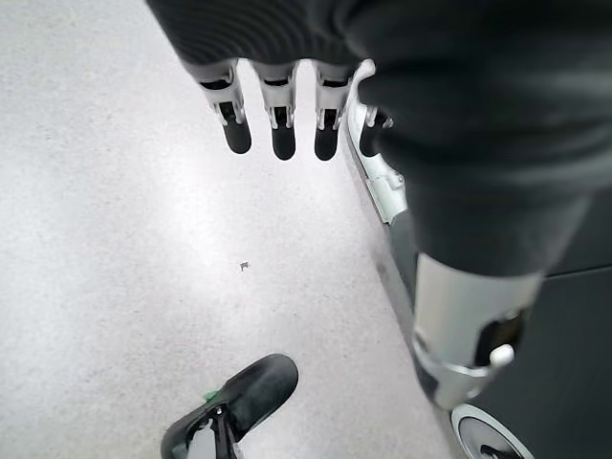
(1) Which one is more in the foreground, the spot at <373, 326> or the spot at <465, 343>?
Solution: The spot at <465, 343>.
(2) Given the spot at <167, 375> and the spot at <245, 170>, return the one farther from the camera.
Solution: The spot at <245, 170>.
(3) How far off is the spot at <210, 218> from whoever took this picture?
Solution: Roughly 52.6 centimetres.
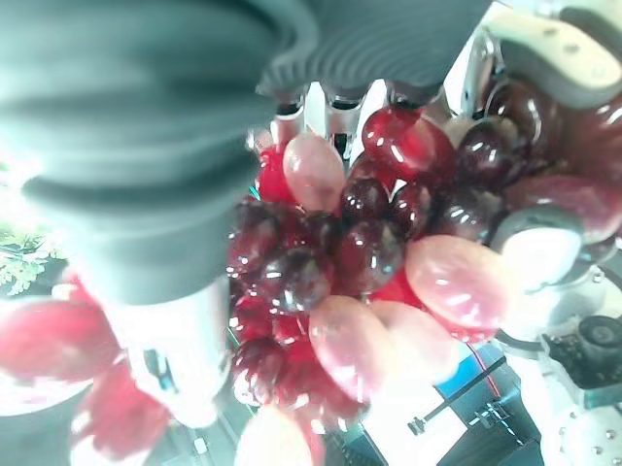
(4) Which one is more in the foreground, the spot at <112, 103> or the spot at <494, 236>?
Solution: The spot at <112, 103>.
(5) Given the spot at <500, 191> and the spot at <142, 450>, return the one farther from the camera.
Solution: The spot at <500, 191>.
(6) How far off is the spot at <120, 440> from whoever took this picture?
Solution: Roughly 8.3 centimetres.
